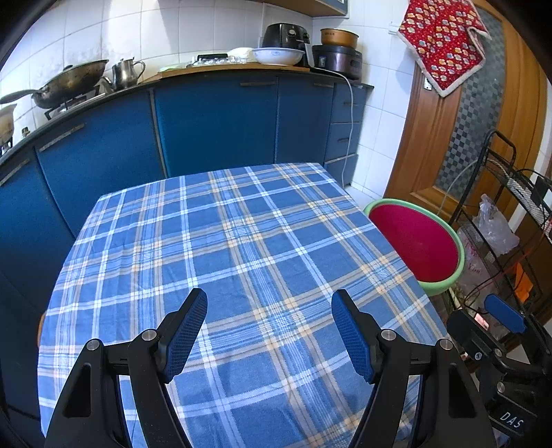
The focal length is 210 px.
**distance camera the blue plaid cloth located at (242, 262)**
around 0.279m

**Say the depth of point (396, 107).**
around 0.958m

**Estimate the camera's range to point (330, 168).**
around 1.223m

